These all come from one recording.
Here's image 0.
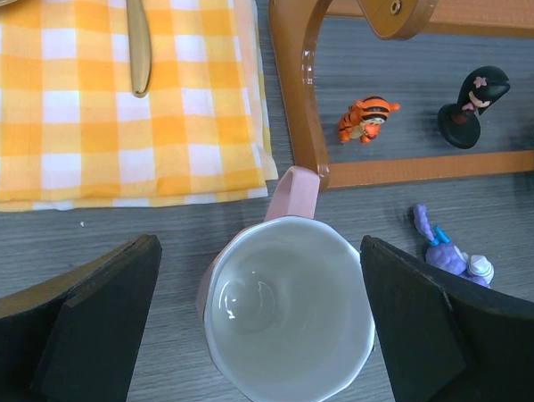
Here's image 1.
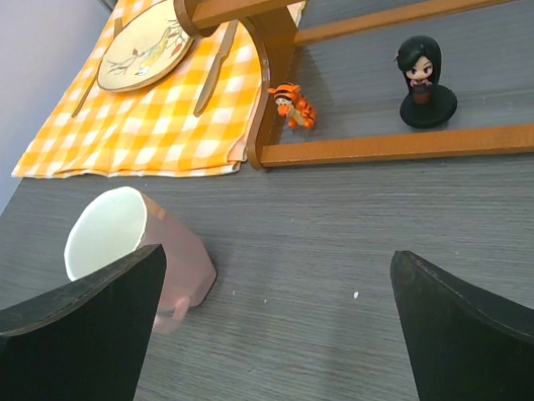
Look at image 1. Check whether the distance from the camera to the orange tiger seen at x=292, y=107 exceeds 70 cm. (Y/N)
N

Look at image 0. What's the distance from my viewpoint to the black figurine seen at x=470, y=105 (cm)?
30.3

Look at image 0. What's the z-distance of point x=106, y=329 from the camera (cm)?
9.8

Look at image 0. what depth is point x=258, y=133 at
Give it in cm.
28.8

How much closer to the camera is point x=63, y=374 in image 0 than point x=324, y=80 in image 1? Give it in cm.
34.9

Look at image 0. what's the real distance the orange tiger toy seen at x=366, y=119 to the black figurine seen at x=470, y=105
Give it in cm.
11.9

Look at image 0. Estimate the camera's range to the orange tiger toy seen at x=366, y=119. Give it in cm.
25.4

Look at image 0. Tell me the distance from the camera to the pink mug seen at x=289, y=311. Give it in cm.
23.7

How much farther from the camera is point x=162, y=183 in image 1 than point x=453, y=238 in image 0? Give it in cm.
16.0

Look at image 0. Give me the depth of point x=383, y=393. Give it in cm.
26.7

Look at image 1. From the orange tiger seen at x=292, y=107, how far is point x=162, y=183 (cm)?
19.8

